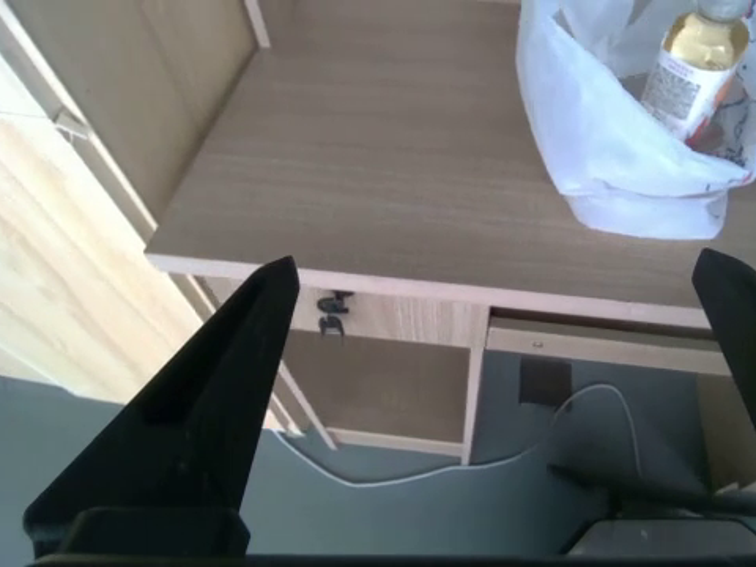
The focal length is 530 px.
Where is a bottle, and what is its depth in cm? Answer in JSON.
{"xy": [706, 40], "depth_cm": 42.0}
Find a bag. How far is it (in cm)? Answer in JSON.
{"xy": [643, 188], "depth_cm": 41.9}
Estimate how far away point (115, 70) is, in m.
0.45
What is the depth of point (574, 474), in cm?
105.9
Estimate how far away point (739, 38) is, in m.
0.42
